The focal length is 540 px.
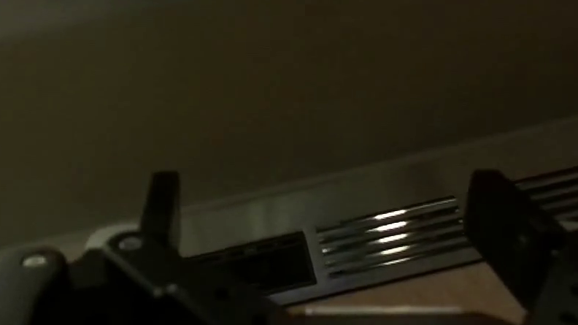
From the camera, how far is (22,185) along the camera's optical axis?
10.73 inches

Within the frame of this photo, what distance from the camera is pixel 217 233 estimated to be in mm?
314

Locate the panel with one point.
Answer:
(278,264)

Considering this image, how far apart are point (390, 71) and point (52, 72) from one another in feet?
0.549

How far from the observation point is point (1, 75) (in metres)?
0.227

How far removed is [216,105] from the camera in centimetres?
26.7

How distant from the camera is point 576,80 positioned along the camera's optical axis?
1.058 ft

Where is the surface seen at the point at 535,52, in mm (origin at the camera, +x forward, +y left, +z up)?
(300, -130, 59)

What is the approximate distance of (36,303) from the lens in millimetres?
92

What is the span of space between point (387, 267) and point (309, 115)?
97 mm

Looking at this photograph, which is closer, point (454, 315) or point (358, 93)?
point (454, 315)

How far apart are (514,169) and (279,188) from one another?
5.44 inches

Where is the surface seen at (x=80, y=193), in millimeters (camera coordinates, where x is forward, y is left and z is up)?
(287, 116, -18)

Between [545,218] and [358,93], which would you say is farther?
[358,93]

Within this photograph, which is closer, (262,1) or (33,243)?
(262,1)

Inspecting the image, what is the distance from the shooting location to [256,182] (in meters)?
0.315

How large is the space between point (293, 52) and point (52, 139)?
0.127m

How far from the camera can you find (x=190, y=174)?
0.298 meters
